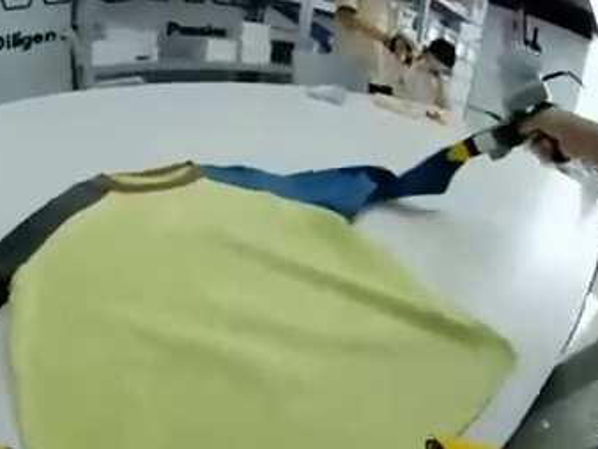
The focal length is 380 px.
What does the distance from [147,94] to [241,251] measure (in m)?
0.766

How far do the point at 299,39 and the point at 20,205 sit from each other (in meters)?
2.572

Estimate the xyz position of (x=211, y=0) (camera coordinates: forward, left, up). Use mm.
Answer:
(2551, 567, 1801)

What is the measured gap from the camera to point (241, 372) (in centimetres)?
21.9

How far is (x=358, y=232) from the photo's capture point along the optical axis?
414 millimetres

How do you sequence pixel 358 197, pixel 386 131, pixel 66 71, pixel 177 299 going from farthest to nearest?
pixel 66 71 > pixel 386 131 > pixel 358 197 > pixel 177 299

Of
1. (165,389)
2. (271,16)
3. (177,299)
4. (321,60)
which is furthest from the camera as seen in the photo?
(271,16)

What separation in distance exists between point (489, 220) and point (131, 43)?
7.150 feet

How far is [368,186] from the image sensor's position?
0.507 metres

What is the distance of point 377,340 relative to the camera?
10.75 inches

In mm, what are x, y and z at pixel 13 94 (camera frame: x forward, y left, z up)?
(1858, 1797, 967)

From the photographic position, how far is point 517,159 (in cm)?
132.1

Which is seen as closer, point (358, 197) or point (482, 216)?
point (358, 197)

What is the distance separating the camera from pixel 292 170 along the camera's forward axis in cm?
54.7

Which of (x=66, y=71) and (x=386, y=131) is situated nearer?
(x=386, y=131)

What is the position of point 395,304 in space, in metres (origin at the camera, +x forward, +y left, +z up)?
(0.315, -0.086, -0.066)

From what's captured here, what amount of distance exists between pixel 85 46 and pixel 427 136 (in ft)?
5.663

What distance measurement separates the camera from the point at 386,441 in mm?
197

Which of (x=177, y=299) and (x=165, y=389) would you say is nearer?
(x=165, y=389)

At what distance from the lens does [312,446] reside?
0.184 m

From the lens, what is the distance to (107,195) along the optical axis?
376mm

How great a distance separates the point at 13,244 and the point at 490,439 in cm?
42.2

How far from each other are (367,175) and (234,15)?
2820mm
